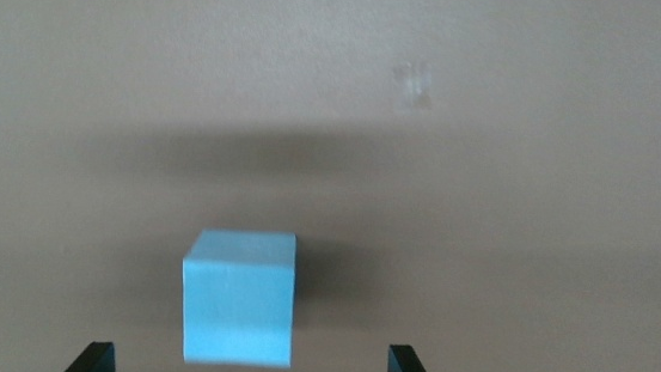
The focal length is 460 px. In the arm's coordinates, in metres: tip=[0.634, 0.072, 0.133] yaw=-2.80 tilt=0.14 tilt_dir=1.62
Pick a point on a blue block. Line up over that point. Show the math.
Blue block: pixel (237, 272)
Spot straight below the gripper: (267, 270)
Error right in the image ≈ -0.015 m
Error up in the image ≈ -0.001 m
Image right, in the arm's axes = (cos(yaw), sin(yaw)) = (cos(-2.80), sin(-2.80)) = (-0.942, -0.335)
Image up, in the arm's axes = (-sin(yaw), cos(yaw)) = (0.335, -0.942)
Move = error right · image right + error up · image up = -0.015 · (-0.942, -0.335) + (-0.001) · (0.335, -0.942) = (0.014, 0.006) m
New position = tip + move = (0.634, 0.072) + (0.014, 0.006) = (0.648, 0.078) m
Distance to move = √(0.014² + 0.006²) = 0.015 m
Lined up before the move (within 0.02 m)? 0.015 < 0.02, so yes
